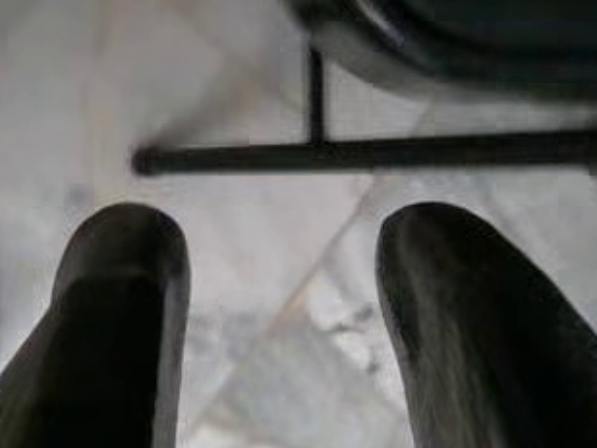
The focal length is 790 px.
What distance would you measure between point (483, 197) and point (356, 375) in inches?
7.59

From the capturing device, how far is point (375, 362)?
2.278 feet

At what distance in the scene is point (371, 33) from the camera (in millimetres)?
226

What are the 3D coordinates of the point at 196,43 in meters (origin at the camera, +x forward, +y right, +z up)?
(0.633, -0.084, 0.149)

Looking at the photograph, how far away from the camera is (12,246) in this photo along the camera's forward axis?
2.022 ft

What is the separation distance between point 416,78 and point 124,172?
434 millimetres

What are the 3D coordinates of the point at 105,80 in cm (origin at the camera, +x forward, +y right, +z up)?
(62.0, -15.7, 11.7)

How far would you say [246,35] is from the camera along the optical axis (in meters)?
0.640

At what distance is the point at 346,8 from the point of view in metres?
0.224

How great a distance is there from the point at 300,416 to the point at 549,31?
0.499 meters

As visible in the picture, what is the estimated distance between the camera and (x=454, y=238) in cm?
9.4

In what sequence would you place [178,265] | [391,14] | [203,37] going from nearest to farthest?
[178,265] < [391,14] < [203,37]

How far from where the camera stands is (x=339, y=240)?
26.73 inches

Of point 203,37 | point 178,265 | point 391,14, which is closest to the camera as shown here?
point 178,265

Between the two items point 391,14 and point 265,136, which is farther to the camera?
point 265,136

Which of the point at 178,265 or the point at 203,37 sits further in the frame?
the point at 203,37

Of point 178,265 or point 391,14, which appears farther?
point 391,14

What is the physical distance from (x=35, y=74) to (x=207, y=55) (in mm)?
139

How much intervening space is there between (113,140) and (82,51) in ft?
0.248

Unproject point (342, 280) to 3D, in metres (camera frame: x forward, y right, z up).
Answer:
(0.683, 0.037, -0.048)

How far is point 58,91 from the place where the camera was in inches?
24.11

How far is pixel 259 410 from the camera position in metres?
0.674

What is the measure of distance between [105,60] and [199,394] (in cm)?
28.7
